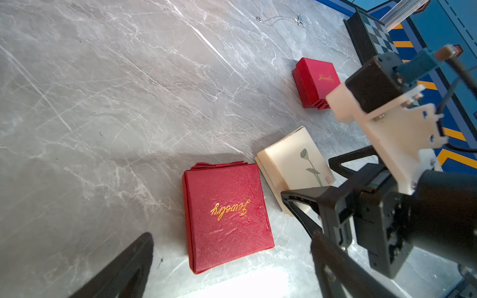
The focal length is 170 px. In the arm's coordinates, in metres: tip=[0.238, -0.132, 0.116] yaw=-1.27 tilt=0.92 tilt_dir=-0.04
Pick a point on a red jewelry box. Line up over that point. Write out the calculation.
Red jewelry box: pixel (227, 225)
Where the gripper would land: (203, 232)
Offset right in the picture ~ 0.025 m
Offset up in the picture ~ 0.005 m
Picture right, in the arm's axes = (cos(yaw), sin(yaw)) = (cos(-1.27), sin(-1.27)) = (0.296, -0.955)
Picture up, in the arm's axes = (-sin(yaw), cos(yaw)) = (0.955, 0.296)
Move = offset right * picture right + offset up * picture up = 0.025 * (0.296, -0.955) + 0.005 * (0.955, 0.296) = (0.012, -0.022) m
New position = tip + move = (0.238, -0.132) + (0.012, -0.022) = (0.250, -0.154) m
Length of the move = sqrt(0.012**2 + (-0.022)**2) = 0.025 m
Lined up already (within 0.02 m)? 0.025 >= 0.02, so no
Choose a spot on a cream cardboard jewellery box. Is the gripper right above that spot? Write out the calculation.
Cream cardboard jewellery box: pixel (294, 167)
Where the gripper would land: (203, 232)
Offset right in the picture ~ 0.118 m
Offset up in the picture ~ 0.069 m
Picture right, in the arm's axes = (cos(yaw), sin(yaw)) = (cos(-1.27), sin(-1.27)) = (0.296, -0.955)
Picture up, in the arm's axes = (-sin(yaw), cos(yaw)) = (0.955, 0.296)
Move = offset right * picture right + offset up * picture up = 0.118 * (0.296, -0.955) + 0.069 * (0.955, 0.296) = (0.101, -0.092) m
New position = tip + move = (0.238, -0.132) + (0.101, -0.092) = (0.339, -0.224) m
Length of the move = sqrt(0.101**2 + (-0.092)**2) = 0.137 m
Lined up (within 0.02 m)? 0.137 >= 0.02, so no
